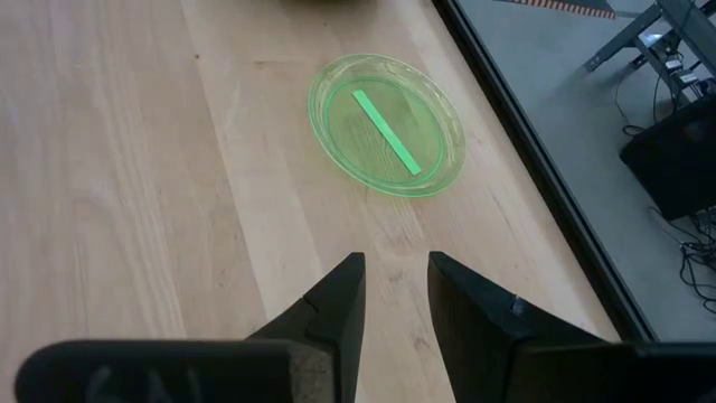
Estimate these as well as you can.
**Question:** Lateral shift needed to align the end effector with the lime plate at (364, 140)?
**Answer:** 7 millimeters left.

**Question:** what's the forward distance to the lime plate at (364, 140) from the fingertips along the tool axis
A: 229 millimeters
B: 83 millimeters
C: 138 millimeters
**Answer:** A

